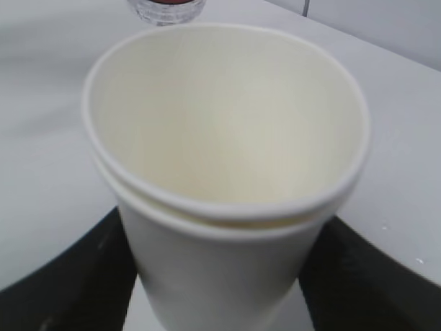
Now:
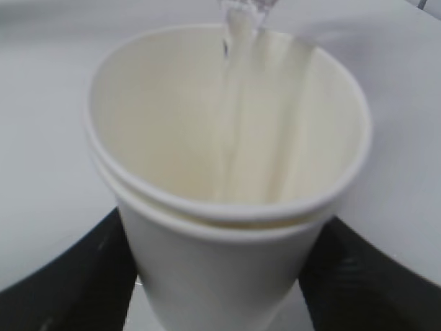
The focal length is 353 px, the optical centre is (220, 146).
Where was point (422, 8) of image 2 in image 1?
[306, 15]
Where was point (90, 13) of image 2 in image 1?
out of view
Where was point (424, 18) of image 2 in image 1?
[307, 23]
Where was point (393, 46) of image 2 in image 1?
hidden
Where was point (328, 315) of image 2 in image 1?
on the gripper
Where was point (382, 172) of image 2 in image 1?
hidden
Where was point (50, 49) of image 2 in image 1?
out of view
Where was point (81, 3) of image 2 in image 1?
out of view
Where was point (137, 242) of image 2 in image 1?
on the gripper
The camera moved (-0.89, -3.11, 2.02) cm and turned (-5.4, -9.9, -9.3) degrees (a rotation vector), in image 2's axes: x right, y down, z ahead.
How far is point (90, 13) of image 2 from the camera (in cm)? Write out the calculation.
Same point in image 1: out of view, so can't triangulate
Estimated depth: about 38.1 cm
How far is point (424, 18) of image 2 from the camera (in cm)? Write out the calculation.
Same point in image 1: (307, 23)
Lens distortion: small
With the camera's turn undone = (307, 23) rotated by (5.4, 9.9, 9.3) degrees = (404, -3)
Parallax in y = -3 - 18 = -21 px
Pixels from centre = -3 - 146 = -149 px
Depth = (focal length * move down - pixels from centre * move ahead) / parallax = (353 * (-3.11) - (-149) * 2.02) / (-21) = (-1097.83 - (-300.98)) / (-21) = -796.85 / (-21) = 37.9 cm
